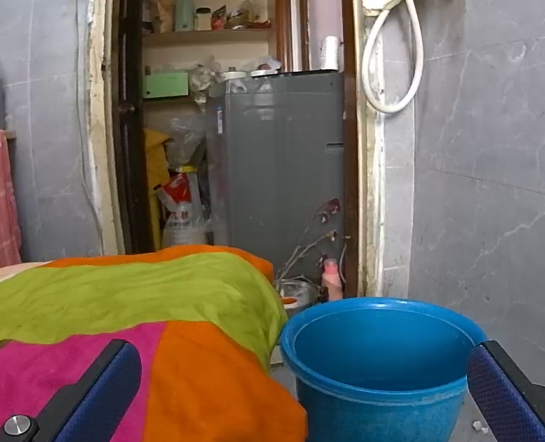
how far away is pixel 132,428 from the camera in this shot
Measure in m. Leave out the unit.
0.217
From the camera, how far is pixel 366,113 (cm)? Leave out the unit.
102.1
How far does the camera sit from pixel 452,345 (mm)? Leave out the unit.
497
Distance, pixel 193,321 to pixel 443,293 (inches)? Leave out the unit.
32.3
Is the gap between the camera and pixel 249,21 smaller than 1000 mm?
no
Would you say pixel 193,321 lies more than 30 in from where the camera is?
no
